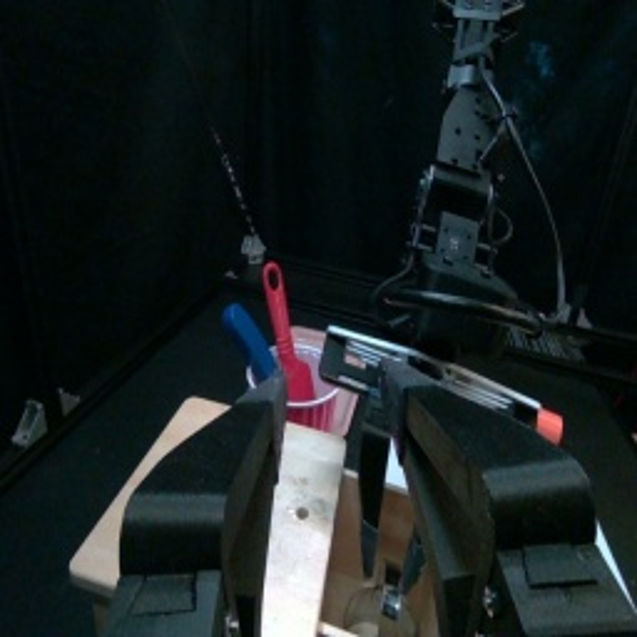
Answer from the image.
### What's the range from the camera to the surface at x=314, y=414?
347 millimeters.

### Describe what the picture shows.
A black two-fingered gripper reaches over pieces of light wood on a dark surface, with a cup of red and blue utensils behind them and another robot arm in the background.

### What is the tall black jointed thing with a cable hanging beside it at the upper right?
It is another robot arm.

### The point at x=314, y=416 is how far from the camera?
348 millimeters.

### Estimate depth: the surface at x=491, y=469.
75 millimeters.

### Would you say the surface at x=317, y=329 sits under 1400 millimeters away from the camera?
Yes.

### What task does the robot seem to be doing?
It seems to be reaching toward the wooden items in front of it, but the exact task isn't clear.

